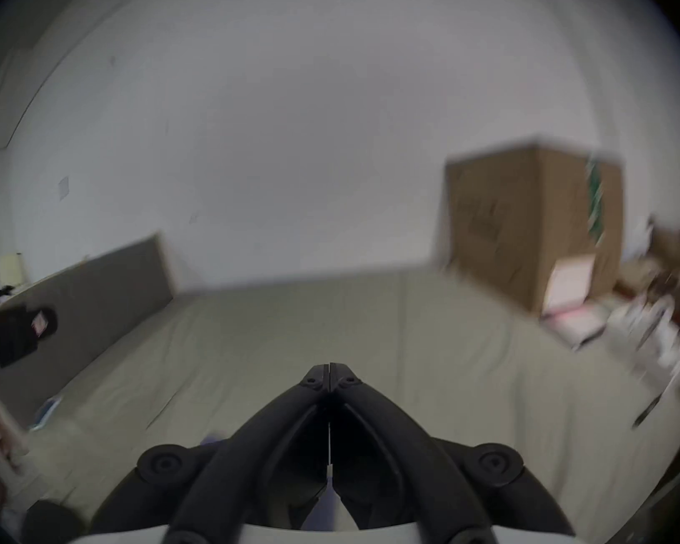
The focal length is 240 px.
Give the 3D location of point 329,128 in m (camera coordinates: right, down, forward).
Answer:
(-0.037, -0.635, 0.924)

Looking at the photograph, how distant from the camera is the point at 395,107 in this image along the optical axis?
890 millimetres

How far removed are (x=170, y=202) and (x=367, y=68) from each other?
1.196 meters

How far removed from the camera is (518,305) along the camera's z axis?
1.924ft

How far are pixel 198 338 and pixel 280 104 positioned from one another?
1025 millimetres

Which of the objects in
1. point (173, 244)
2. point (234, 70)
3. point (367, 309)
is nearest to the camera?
point (367, 309)

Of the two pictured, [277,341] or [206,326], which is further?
[206,326]

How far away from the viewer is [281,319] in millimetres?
724

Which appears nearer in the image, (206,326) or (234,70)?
(206,326)

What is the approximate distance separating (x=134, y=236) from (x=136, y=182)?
328mm

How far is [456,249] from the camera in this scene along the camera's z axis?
40.75 inches

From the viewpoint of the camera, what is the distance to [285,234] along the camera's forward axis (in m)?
1.075

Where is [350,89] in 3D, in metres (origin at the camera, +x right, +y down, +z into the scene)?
(0.057, -0.821, 0.863)

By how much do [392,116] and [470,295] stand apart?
2.698 ft

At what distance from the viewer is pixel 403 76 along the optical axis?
0.836 m

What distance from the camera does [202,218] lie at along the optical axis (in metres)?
1.042

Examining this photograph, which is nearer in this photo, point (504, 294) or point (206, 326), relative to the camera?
point (504, 294)

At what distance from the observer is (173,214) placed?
1029mm

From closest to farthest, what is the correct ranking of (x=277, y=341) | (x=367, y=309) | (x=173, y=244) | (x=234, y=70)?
(x=277, y=341) < (x=367, y=309) < (x=234, y=70) < (x=173, y=244)

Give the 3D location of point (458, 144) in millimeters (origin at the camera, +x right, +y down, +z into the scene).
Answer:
(573, -603, 932)

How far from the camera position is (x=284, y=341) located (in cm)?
61.0

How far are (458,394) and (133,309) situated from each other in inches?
48.40

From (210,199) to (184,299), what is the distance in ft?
1.716
